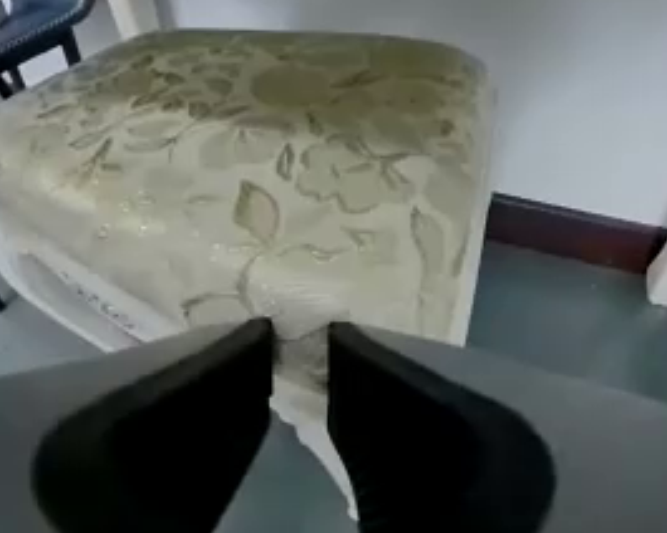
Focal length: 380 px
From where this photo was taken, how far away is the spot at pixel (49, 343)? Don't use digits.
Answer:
fifty-five centimetres
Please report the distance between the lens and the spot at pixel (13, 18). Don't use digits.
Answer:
forty-nine centimetres
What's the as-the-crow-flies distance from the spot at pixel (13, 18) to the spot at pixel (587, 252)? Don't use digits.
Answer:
one hundred eleven centimetres
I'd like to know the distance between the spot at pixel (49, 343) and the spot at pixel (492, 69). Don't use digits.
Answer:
seventy-seven centimetres
